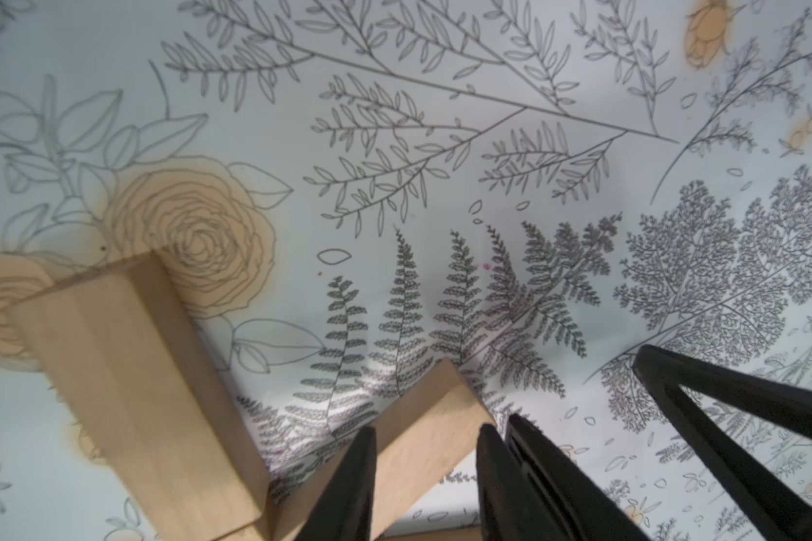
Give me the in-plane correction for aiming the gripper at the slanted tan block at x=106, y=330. left: 7.0 centimetres and up: 4.1 centimetres
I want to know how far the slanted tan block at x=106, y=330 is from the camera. 7.3 centimetres
